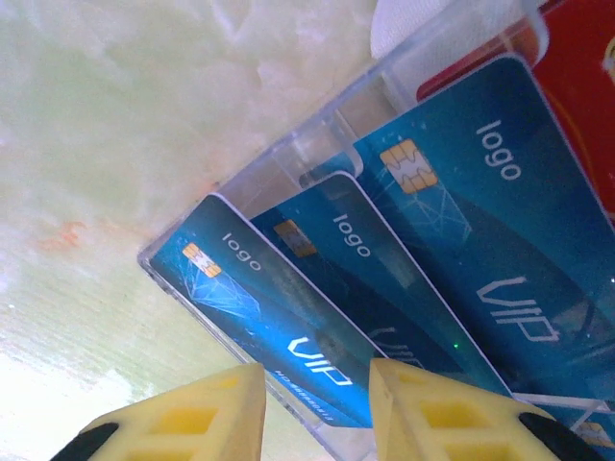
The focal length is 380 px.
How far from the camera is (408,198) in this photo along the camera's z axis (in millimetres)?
82

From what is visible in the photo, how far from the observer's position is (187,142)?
130 millimetres

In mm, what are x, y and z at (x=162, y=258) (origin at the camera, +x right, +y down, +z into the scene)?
(-37, 7, 94)

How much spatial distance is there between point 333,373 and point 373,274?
33 millimetres

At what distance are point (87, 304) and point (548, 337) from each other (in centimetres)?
13.7

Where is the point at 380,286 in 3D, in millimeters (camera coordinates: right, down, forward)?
(17, 13, 90)

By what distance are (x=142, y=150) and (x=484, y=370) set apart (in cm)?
12.2

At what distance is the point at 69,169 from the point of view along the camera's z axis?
120mm

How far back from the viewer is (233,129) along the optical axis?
134mm

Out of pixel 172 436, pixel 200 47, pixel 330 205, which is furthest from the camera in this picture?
pixel 200 47

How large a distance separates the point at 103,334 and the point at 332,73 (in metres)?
0.13

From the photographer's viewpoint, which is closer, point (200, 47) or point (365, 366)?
point (365, 366)

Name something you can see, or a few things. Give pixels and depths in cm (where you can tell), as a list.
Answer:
- credit cards (452, 220): 8.0 cm
- clear tray (289, 145)

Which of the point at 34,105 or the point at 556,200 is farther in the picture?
the point at 34,105

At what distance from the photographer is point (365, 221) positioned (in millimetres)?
79

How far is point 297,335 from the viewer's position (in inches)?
3.79

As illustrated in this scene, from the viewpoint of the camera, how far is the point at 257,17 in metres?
0.13

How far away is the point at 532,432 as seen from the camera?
0.06 m
